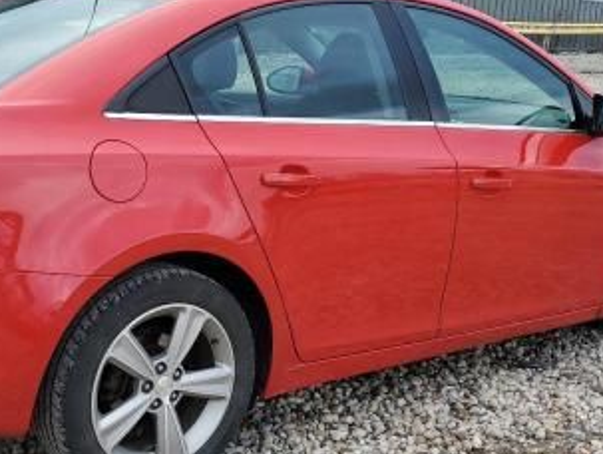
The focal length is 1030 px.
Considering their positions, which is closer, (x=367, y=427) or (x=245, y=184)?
(x=245, y=184)

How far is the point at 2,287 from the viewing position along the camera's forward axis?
2.56 metres

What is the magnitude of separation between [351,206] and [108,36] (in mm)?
930

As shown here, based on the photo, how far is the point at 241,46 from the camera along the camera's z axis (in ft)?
10.5

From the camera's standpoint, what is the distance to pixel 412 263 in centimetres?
355

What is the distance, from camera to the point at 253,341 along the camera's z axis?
10.4 ft

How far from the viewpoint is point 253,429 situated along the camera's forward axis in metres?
3.61

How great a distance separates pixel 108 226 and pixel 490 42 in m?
1.92

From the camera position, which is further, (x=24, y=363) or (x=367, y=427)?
(x=367, y=427)

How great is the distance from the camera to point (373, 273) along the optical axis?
343 cm

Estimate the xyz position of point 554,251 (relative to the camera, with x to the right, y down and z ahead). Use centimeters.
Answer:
(97, 10, 408)

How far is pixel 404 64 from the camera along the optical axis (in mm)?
3628

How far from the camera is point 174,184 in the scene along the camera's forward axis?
2.85 meters

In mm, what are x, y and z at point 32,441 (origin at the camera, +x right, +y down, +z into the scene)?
(-892, 712, 3353)

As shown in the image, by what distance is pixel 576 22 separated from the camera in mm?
27436

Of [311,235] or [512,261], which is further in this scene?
[512,261]

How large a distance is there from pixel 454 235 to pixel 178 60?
1.21 m

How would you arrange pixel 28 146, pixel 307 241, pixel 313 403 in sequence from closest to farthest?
pixel 28 146 < pixel 307 241 < pixel 313 403

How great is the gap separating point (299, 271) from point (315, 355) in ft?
1.08

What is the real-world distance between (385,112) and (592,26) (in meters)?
24.3

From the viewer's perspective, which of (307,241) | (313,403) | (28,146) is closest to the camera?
(28,146)

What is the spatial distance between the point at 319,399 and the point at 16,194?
1.72m

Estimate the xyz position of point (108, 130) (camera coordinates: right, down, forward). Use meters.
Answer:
(-0.53, -0.26, 2.78)
